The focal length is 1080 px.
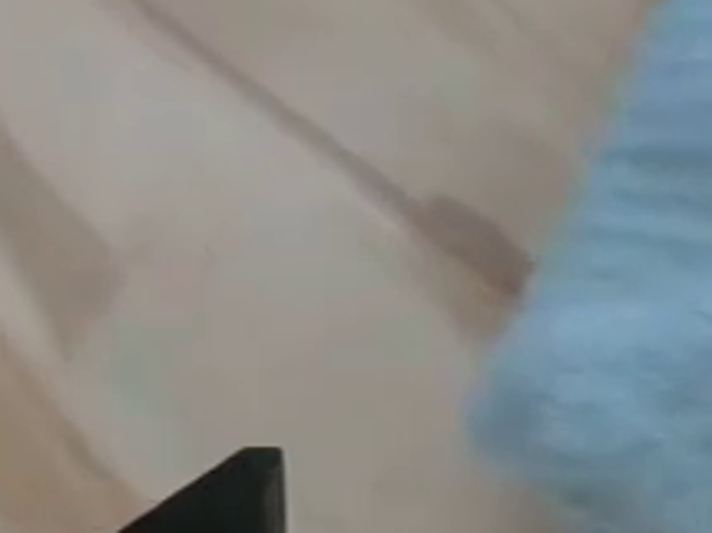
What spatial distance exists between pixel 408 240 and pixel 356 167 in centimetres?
2.3

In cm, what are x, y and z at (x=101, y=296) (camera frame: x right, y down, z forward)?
(-6.7, 0.8, 29.1)

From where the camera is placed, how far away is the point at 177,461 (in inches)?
10.63

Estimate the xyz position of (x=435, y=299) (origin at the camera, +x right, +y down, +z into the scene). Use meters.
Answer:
(0.018, 0.007, 0.238)

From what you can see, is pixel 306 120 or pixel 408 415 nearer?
pixel 408 415

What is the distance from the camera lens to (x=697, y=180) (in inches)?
6.00

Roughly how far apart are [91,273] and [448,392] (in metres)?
0.112

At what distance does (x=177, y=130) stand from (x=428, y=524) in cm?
12.1

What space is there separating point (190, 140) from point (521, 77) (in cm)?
9.1

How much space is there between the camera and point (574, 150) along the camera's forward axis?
8.88 inches

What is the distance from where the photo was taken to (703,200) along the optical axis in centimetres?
14.8

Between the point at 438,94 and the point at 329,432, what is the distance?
8.1cm

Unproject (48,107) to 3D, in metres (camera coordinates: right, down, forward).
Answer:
(-0.085, -0.044, 0.310)

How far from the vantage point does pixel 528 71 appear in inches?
9.20

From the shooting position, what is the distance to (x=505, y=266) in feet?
0.755

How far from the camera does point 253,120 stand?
27.2 cm

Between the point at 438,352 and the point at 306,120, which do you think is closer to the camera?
the point at 438,352

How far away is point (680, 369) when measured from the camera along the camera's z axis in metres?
0.131

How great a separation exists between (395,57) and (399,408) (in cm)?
8.1

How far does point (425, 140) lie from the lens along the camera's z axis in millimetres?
245
